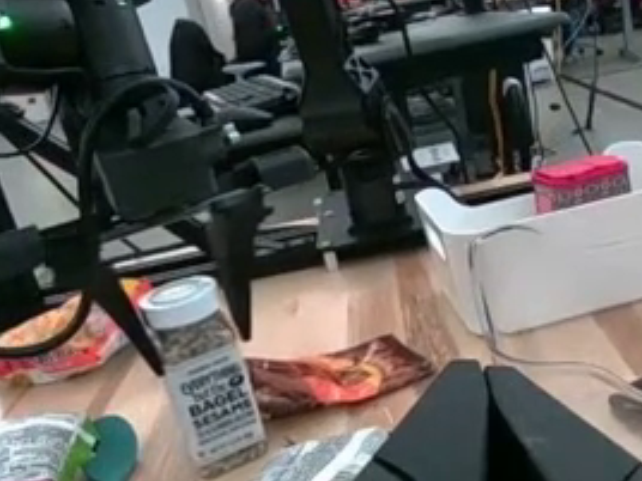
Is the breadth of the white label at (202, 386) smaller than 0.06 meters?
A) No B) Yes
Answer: B
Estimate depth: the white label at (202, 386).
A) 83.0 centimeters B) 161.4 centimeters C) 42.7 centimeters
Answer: C
